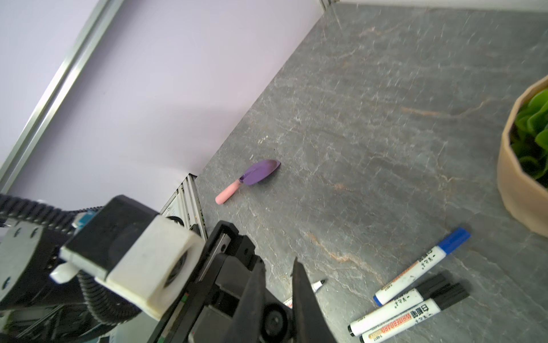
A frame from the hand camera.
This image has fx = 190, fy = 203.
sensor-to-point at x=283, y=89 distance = 567 mm
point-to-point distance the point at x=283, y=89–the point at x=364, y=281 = 477 mm
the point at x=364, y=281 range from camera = 280 mm
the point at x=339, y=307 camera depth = 286 mm
